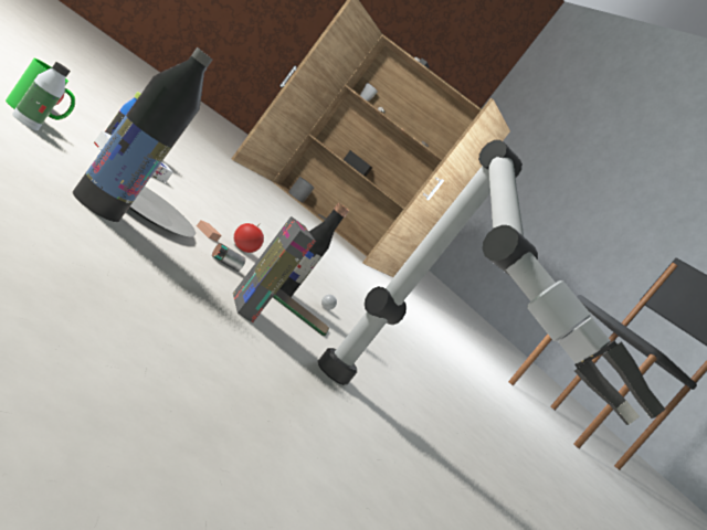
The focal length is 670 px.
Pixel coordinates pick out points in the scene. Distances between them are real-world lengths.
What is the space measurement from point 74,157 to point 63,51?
1.320 meters

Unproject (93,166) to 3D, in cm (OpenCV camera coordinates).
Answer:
(-42.0, -16.0, 108.9)

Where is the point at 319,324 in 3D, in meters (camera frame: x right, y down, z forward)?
(-0.071, 0.125, 1.425)

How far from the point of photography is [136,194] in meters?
1.119

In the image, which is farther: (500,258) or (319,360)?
(319,360)

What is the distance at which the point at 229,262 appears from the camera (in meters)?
1.345

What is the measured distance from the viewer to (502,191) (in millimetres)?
1009

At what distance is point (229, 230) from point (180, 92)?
63.5cm

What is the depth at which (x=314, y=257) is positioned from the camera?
57.55 inches

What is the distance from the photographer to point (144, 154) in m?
1.078

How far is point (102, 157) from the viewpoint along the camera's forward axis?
1.082 m

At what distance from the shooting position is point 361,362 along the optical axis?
141.8 cm

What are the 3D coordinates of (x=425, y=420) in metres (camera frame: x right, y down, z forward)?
(0.146, 0.314, 1.365)

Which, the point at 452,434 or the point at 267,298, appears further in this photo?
the point at 452,434

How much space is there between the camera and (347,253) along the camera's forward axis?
9.387 feet

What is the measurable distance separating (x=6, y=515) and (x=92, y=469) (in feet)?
0.325

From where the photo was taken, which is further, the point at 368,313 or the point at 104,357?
the point at 368,313

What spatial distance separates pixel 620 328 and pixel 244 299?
1834mm

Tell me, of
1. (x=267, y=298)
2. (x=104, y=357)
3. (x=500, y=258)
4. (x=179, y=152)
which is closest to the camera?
(x=104, y=357)

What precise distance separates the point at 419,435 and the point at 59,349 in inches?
29.30

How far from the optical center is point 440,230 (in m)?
1.148

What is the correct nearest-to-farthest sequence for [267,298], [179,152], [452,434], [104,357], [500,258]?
[104,357]
[500,258]
[267,298]
[452,434]
[179,152]

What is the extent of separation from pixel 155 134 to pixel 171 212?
1.102 feet
